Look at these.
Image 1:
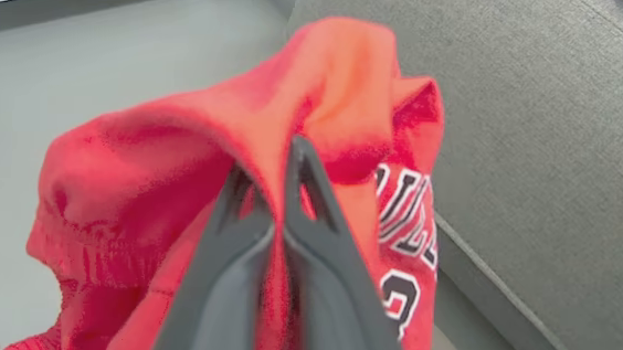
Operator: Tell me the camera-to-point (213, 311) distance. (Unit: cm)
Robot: 7 cm.
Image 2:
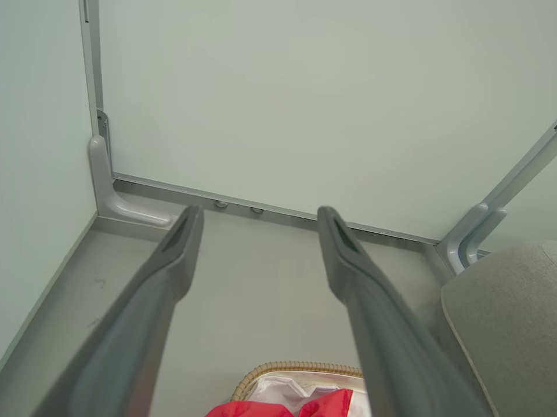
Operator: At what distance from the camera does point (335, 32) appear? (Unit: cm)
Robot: Close to 49 cm.
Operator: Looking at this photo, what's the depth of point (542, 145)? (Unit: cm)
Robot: Its depth is about 67 cm.
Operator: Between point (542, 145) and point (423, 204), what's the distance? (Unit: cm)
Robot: roughly 28 cm
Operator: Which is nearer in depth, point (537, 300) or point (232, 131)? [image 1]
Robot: Going with point (232, 131).
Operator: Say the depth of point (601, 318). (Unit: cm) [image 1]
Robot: Its depth is about 42 cm.
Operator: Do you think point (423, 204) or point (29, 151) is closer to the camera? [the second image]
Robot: Point (29, 151).
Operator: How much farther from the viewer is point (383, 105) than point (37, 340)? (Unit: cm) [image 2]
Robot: The gap is 15 cm.
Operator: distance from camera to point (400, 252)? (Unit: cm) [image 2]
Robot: 90 cm from the camera.
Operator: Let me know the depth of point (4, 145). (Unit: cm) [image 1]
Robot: I'd say 52 cm.
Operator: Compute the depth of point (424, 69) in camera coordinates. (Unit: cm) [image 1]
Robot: It's 44 cm away.
